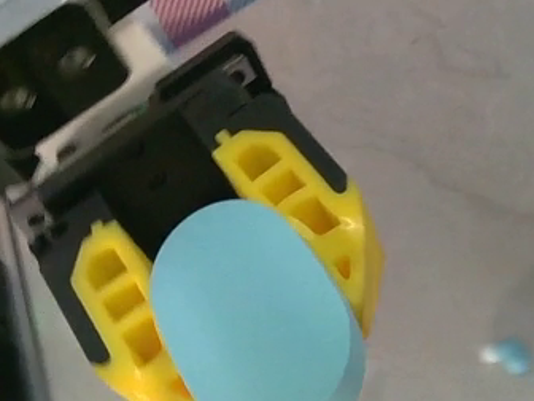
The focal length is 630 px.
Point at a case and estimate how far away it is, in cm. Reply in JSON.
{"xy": [251, 311], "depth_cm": 13.9}
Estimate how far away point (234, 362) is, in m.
0.14
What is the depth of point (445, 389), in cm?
38.6
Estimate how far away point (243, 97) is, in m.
0.19
